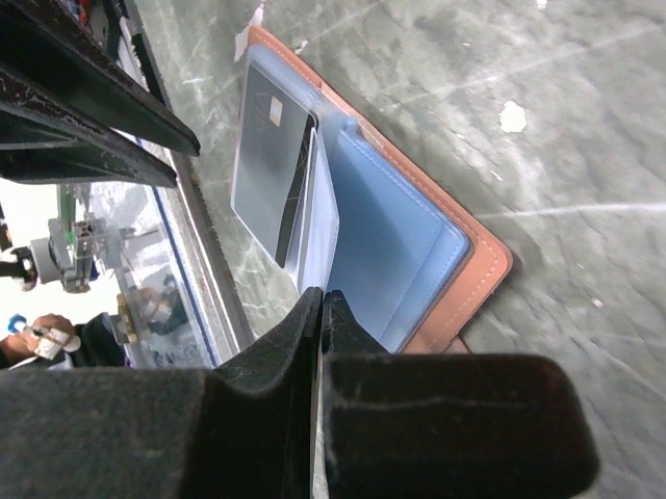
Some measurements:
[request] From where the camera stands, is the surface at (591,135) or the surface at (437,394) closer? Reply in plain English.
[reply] The surface at (437,394) is nearer the lens.
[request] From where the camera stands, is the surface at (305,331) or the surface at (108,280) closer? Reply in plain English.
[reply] The surface at (305,331) is nearer the lens.
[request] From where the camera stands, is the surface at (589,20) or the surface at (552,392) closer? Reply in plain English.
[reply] The surface at (552,392) is nearer the lens.
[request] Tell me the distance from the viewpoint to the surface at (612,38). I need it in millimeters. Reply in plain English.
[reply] The depth is 93 millimeters.
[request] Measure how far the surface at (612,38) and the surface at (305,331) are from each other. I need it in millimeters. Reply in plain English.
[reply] It's about 100 millimeters.
